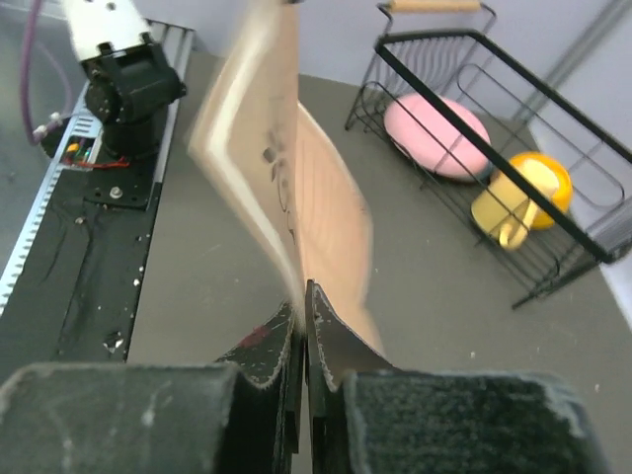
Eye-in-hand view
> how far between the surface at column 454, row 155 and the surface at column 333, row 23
32.0cm.
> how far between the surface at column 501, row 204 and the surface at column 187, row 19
61.1cm.
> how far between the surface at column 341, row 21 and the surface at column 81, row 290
59.6cm.
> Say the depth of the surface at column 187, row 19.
67.6cm.
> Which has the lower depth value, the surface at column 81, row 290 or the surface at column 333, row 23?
The surface at column 81, row 290.
